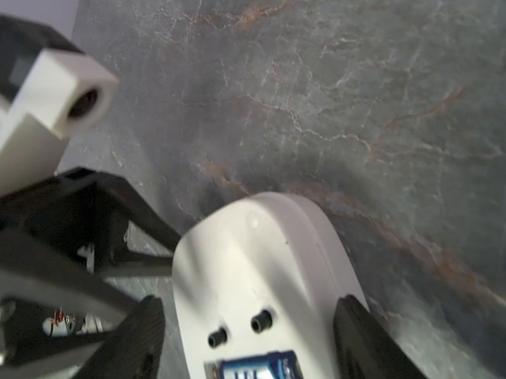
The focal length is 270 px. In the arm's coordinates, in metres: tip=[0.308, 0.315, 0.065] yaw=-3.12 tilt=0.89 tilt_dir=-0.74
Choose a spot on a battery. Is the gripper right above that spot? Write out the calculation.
Battery: pixel (261, 373)
Spot straight below the gripper: (275, 299)
Error right in the picture ~ -0.008 m
Error up in the picture ~ -0.028 m
Picture right, in the arm's axes = (cos(yaw), sin(yaw)) = (cos(-3.12), sin(-3.12)) = (-1.000, -0.022)
Picture up, in the arm's axes = (-sin(yaw), cos(yaw)) = (0.022, -1.000)
Move = error right * picture right + error up * picture up = -0.008 * (-1.000, -0.022) + (-0.028) * (0.022, -1.000) = (0.007, 0.028) m
Target = tip + move = (0.308, 0.315) + (0.007, 0.028) = (0.315, 0.343) m
Distance to move = sqrt(0.007**2 + 0.028**2) = 0.029 m
Lined up (within 0.02 m)? 0.029 >= 0.02, so no
